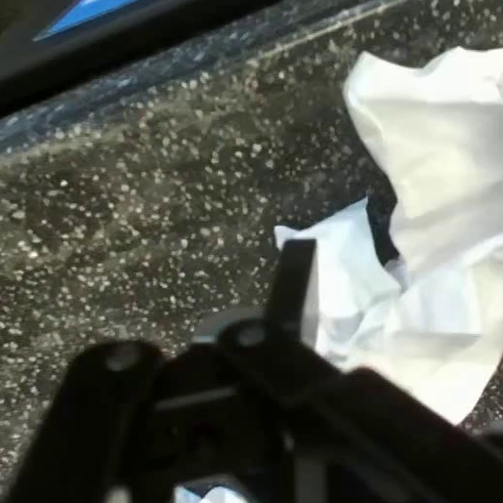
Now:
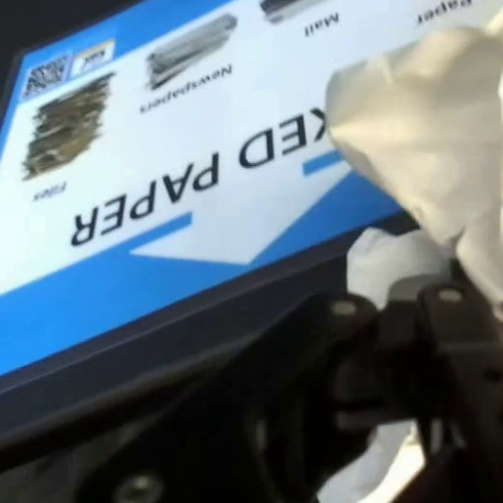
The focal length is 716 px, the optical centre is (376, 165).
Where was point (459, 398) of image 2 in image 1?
on the gripper
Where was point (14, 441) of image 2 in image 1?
[113, 27]
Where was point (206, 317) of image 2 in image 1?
out of view
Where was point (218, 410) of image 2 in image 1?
on the gripper
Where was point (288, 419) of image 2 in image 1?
on the gripper
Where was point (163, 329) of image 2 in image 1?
out of view
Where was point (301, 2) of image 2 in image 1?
out of view
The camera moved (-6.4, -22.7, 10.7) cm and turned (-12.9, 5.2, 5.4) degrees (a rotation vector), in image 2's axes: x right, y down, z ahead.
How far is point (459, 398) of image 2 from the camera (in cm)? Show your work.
Match in image 1: it moves with the camera, so can't triangulate
Depth ≈ 9.2 cm
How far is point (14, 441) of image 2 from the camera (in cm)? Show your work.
Match in image 1: (113, 27)
Lens distortion: small
Without the rotation = (113, 27) rotated by (12.9, -5.2, -5.4) degrees = (-7, -128)
Parallax in y = -128 − 441 = -569 px
Pixels from centre = -128 − 165 = -293 px
Depth = (focal length × move down − pixels from centre × move ahead) / parallax = (716 × (-22.7) − (-293) × 10.7) / (-569) = (-16253.2 − (-3135.1)) / (-569) = -13118.1 / (-569) = 23.1 cm
